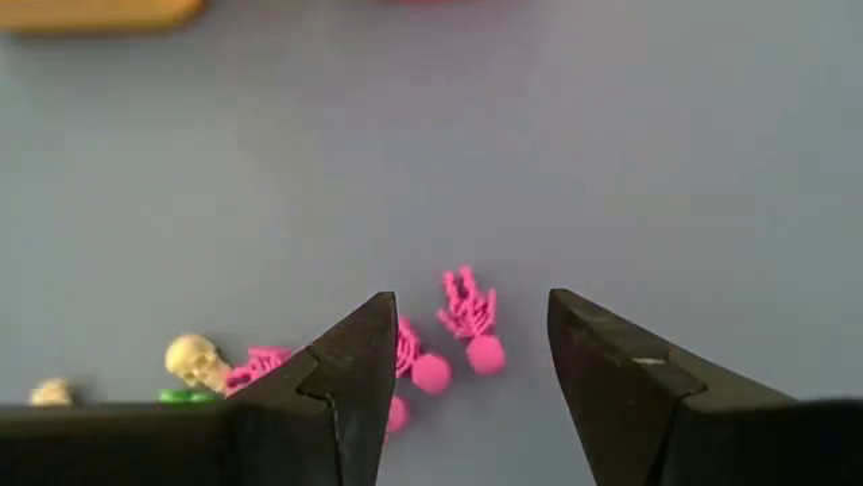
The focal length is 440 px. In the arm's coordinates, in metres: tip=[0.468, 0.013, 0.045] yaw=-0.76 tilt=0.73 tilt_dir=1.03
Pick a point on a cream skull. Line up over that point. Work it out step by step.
Cream skull: pixel (198, 358)
Going straight down, the gripper lands at: (481, 334)
Offset right in the image ≈ -0.099 m
Offset up in the image ≈ -0.006 m
Image right, in the arm's axes = (cos(yaw), sin(yaw)) = (cos(-0.76), sin(-0.76)) = (0.725, -0.689)
Image up, in the arm's axes = (-sin(yaw), cos(yaw)) = (0.689, 0.725)
Move = offset right × image right + offset up × image up = -0.099 × (0.725, -0.689) + (-0.006) × (0.689, 0.725) = (-0.076, 0.064) m
Target = tip + move = (0.468, 0.013) + (-0.076, 0.064) = (0.392, 0.077) m
Length of the move = √((-0.076)² + 0.064²) = 0.099 m
Lined up already (within 0.02 m)? 0.099 ≥ 0.02, so no
